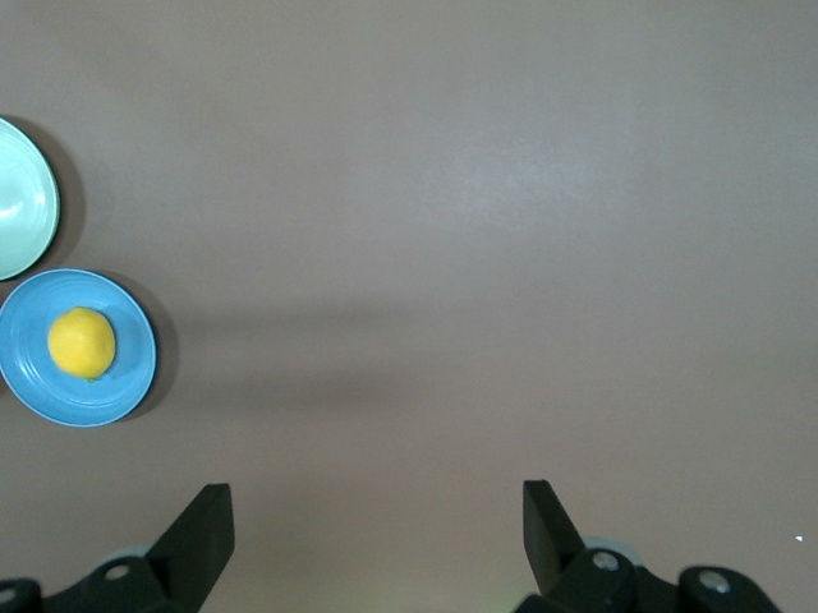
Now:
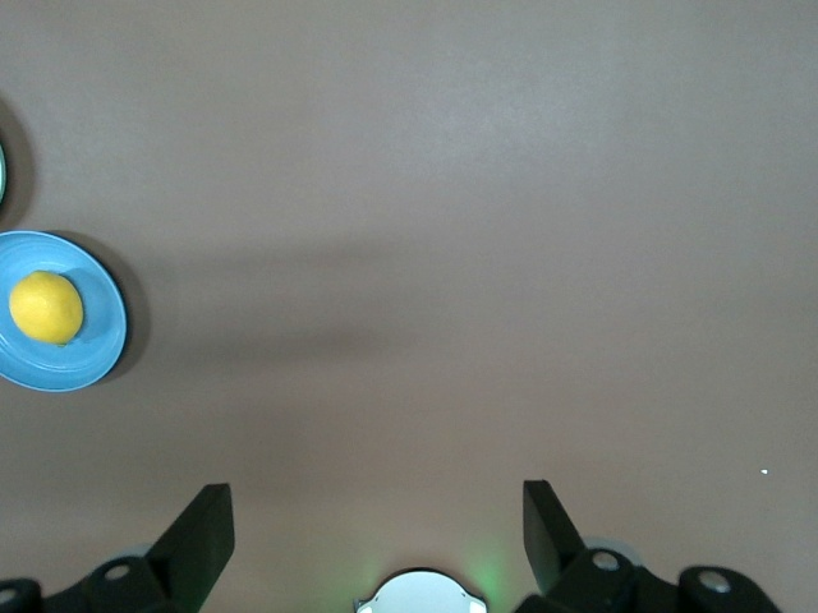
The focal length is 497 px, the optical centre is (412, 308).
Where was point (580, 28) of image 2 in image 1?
[600, 96]
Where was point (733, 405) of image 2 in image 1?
[760, 464]
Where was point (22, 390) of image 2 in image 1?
[48, 424]
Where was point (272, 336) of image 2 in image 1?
[296, 379]
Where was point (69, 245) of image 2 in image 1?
[110, 284]
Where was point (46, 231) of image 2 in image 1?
[90, 270]
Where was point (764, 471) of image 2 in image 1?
[799, 538]
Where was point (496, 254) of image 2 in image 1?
[518, 304]
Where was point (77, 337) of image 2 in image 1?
[107, 373]
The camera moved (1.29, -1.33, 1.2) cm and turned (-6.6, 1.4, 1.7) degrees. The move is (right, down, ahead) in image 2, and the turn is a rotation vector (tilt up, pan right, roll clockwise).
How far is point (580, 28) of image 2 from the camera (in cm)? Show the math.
Match in image 1: (600, 96)
Lens distortion: small
With the camera's turn undone = (600, 96) rotated by (6.6, -1.4, -1.7) degrees = (589, 21)
Shift in x = 589 - 580 = 9 px, too small to triangulate
Depth by eye ≈ 51.6 cm
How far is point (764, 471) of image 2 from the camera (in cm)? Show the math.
Match in image 1: (799, 538)
Lens distortion: small
With the camera's turn undone = (799, 538) rotated by (6.6, -1.4, -1.7) degrees = (769, 458)
Shift in y = 458 - 471 = -13 px
Pixels from centre = 458 - 308 = 150 px
Depth = (focal length * move down - pixels from centre * move ahead) / shift = (497 * (-1.33) - 150 * 1.2) / (-13) = (-661.01 - 180) / (-13) = -841.01 / (-13) = 64.7 cm
